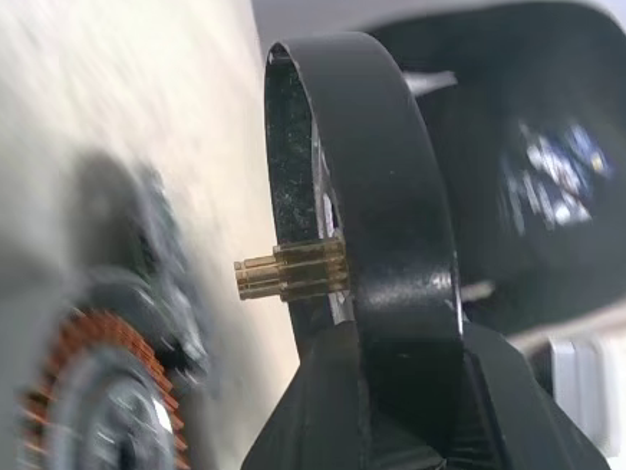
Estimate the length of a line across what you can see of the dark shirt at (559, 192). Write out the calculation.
Real size ≈ 50.1 cm
Edges: (497, 7), (598, 307)
Apparent size = √((598 - 497)² + (307 - 7)²) = 317 px
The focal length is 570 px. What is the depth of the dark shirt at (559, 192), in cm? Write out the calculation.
Depth = focal length · real size / apparent size = 570 · 50.1 / 317 = 90.1 cm
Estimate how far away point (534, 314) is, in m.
0.90
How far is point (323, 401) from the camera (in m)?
0.07
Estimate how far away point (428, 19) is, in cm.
89.4
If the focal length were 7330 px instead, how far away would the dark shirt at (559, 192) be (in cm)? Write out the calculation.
Depth = focal length · real size / apparent size = 7330 · 50.1 / 317 = 1158.5 cm
